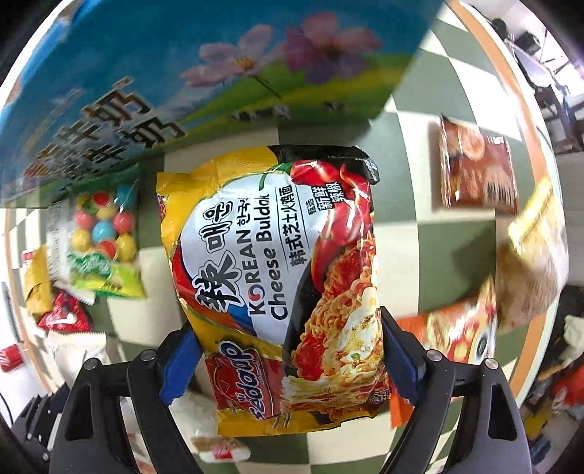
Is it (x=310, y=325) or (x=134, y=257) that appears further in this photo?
(x=134, y=257)

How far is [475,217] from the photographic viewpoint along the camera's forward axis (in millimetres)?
107

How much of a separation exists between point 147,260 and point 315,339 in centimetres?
10.6

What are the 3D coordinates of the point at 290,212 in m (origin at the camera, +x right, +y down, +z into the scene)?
(0.000, -0.012, 0.077)

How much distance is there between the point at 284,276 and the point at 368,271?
30 millimetres

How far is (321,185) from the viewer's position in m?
0.080

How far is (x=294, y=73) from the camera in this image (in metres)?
0.067

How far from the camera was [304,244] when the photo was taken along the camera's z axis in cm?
7.4

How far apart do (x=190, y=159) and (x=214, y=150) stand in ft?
0.051

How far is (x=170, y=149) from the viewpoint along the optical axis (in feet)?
0.367

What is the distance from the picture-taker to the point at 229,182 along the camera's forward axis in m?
0.087

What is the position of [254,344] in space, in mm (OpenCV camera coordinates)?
(-14, 39, 83)

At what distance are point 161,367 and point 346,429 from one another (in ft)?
0.453

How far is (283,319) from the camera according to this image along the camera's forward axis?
78mm

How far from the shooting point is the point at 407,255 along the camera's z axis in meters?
0.109

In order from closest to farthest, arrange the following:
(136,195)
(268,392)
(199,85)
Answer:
(199,85) < (268,392) < (136,195)

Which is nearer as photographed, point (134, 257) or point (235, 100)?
point (235, 100)
